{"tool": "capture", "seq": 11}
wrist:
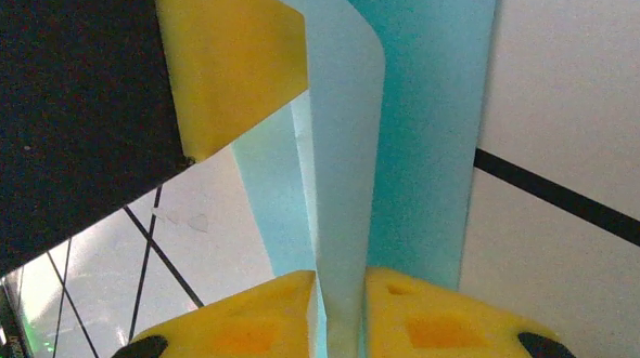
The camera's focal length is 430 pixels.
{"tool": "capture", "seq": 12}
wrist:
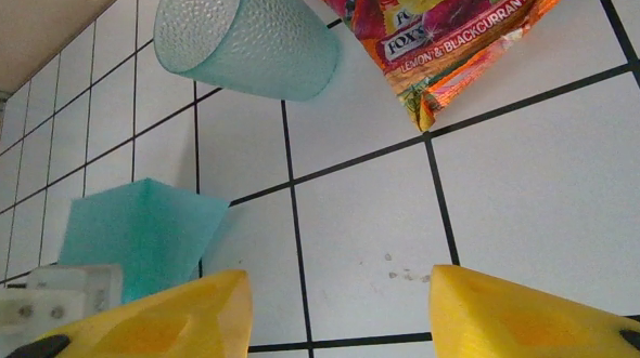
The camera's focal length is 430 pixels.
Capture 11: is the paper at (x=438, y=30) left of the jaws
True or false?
false

